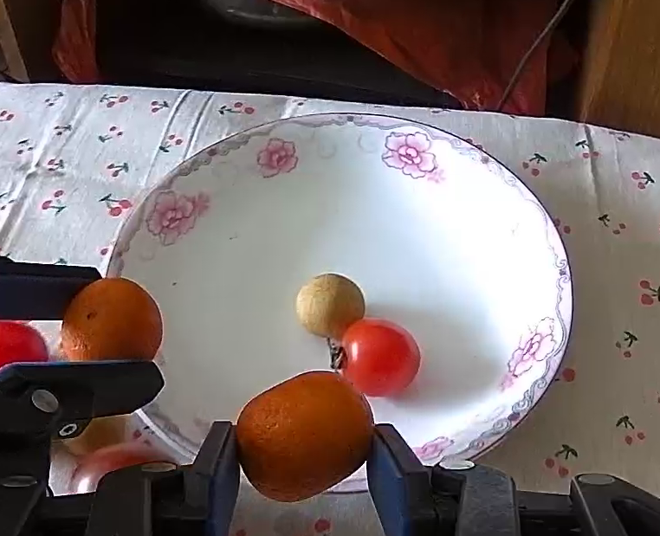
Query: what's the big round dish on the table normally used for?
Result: serving or holding food
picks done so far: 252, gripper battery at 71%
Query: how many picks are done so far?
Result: 252 picks
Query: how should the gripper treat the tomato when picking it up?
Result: grip lightly so it doesn't squash
Query: Need to know the nearer one: the red tomato near (379, 358) or the point at (26, 16). Answer in a sentence.
Result: Of the red tomato near (379, 358) and the point at (26, 16), the lower depth value goes to the red tomato near (379, 358).
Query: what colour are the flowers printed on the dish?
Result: pink
